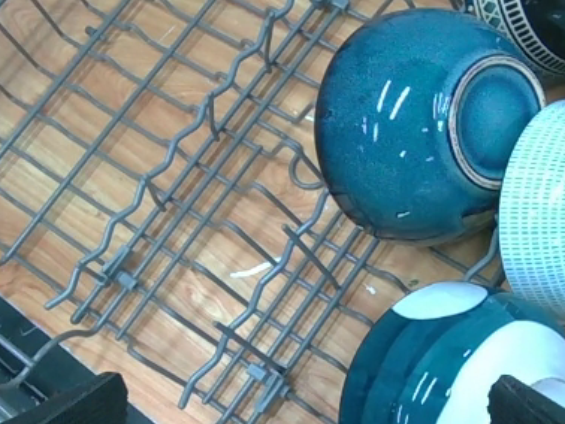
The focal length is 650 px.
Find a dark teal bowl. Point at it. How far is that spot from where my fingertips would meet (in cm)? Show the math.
Where the fingertips would meet: at (304, 388), depth ≈ 14.9 cm
Dark teal bowl: at (431, 91), depth ≈ 28.1 cm
Ahead = object depth - fingertip depth = 28.1 - 14.9 = 13.2 cm
Right of the fingertips ≈ 5.0 cm
Down from the fingertips ≈ -11.2 cm
Total distance = √(ahead² + right² + down²) = √(13.2² + 5.0² + (-11.2)²) = 18.0 cm
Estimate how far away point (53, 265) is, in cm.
41.7
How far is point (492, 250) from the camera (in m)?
0.310
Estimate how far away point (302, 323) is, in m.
0.380
